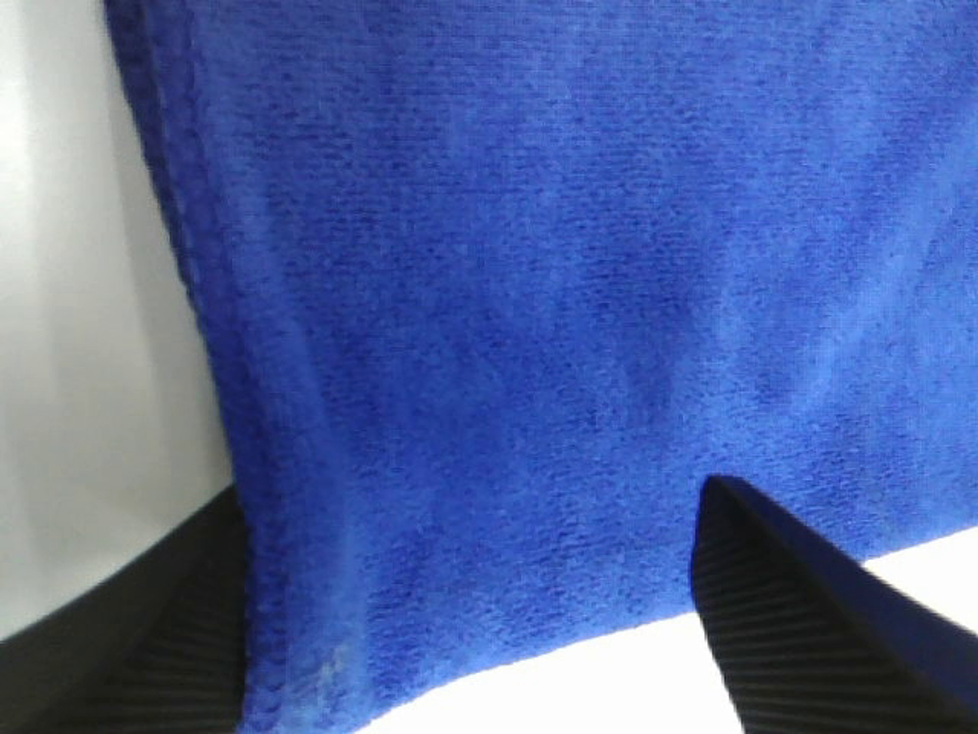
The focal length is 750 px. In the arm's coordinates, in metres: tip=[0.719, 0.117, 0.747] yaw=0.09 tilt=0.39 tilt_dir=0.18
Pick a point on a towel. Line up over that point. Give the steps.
Towel: pixel (531, 266)
Going straight down, the gripper lands at: (462, 500)
Offset right in the picture ≈ 0.015 m
Offset up in the picture ≈ 0.039 m
Picture right, in the arm's axes = (cos(yaw), sin(yaw)) = (cos(0.09), sin(0.09)) = (0.996, 0.090)
Picture up, in the arm's axes = (-sin(yaw), cos(yaw)) = (-0.090, 0.996)
Move = offset right · picture right + offset up · picture up = 0.015 · (0.996, 0.090) + 0.039 · (-0.090, 0.996) = (0.011, 0.040) m
Target = tip + move = (0.719, 0.117) + (0.011, 0.040) = (0.730, 0.157) m
Length of the move = √(0.011² + 0.040²) = 0.041 m
Lined up before moving (within 0.02 m)? 0.041 ≥ 0.02, so no
